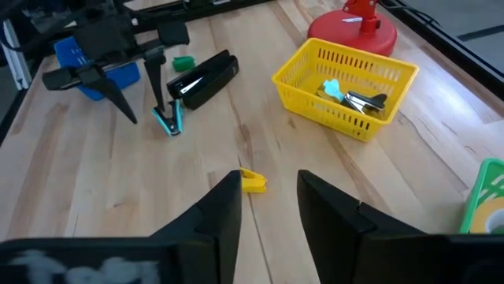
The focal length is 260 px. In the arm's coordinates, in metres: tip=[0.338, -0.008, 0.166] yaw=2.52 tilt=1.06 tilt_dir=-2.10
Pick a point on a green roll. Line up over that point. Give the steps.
Green roll: pixel (183, 61)
Going straight down, the gripper lands at: (294, 277)
Offset right in the image: about -0.158 m
Offset up in the image: about 0.344 m
Image right, in the arm's axes = (cos(yaw), sin(yaw)) = (cos(2.52), sin(2.52)) = (-0.813, 0.582)
Image up, in the arm's axes = (-sin(yaw), cos(yaw)) = (-0.582, -0.813)
Move = offset right * image right + offset up * image up = -0.158 * (-0.813, 0.582) + 0.344 * (-0.582, -0.813) = (-0.072, -0.372) m
Target = tip + move = (0.338, -0.008) + (-0.072, -0.372) = (0.266, -0.380) m
Length of the move = sqrt((-0.072)^2 + (-0.372)^2) = 0.379 m
Lined up before moving (within 0.02 m)? 0.379 >= 0.02, so no
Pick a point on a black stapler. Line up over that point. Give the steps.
Black stapler: pixel (200, 79)
Going straight down, the gripper lands at: (294, 277)
Offset right in the image: about -0.114 m
Offset up in the image: about 0.274 m
Image right, in the arm's axes = (cos(yaw), sin(yaw)) = (cos(2.52), sin(2.52)) = (-0.813, 0.582)
Image up, in the arm's axes = (-sin(yaw), cos(yaw)) = (-0.582, -0.813)
Move = offset right * image right + offset up * image up = -0.114 * (-0.813, 0.582) + 0.274 * (-0.582, -0.813) = (-0.067, -0.289) m
Target = tip + move = (0.338, -0.008) + (-0.067, -0.289) = (0.271, -0.297) m
Length of the move = sqrt((-0.067)^2 + (-0.289)^2) = 0.297 m
Lined up before moving (within 0.02 m)? 0.297 >= 0.02, so no
